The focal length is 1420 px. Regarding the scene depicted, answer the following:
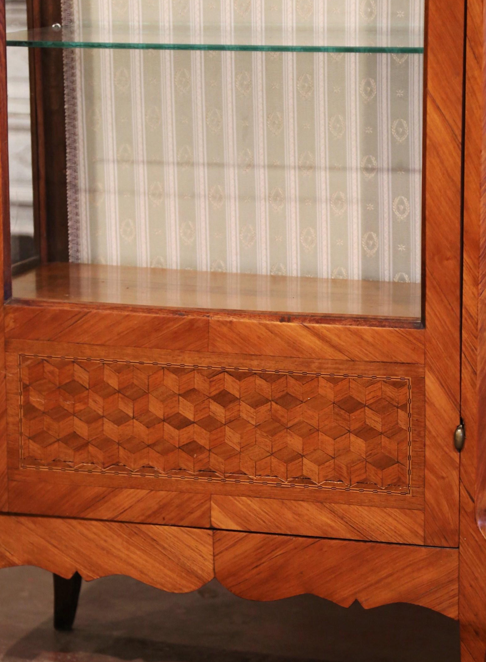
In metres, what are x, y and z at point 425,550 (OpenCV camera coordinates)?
(0.26, 0.32, 2.03)

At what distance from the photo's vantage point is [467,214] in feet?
6.33

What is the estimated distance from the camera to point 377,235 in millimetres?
2075

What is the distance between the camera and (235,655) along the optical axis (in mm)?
2427

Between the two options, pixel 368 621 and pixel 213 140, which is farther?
pixel 368 621

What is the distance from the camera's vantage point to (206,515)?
2100mm

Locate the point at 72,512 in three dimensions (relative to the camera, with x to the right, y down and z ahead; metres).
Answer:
(-0.26, 0.28, 2.16)

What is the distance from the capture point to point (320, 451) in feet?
6.72

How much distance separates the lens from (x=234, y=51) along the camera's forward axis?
6.78 feet

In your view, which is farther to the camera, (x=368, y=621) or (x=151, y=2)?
(x=368, y=621)

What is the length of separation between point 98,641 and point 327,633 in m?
0.41

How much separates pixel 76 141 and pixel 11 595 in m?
0.99

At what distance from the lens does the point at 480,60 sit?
6.18 ft

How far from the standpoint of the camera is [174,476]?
2.11 meters

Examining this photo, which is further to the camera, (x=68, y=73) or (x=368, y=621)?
(x=368, y=621)

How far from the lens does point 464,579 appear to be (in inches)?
79.4

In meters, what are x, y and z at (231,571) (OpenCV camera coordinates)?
(-0.02, 0.36, 2.11)

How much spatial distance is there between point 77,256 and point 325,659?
2.65 feet

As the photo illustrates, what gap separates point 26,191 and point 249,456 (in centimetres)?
53

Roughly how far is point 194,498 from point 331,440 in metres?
0.23

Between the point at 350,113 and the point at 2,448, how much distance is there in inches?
28.8
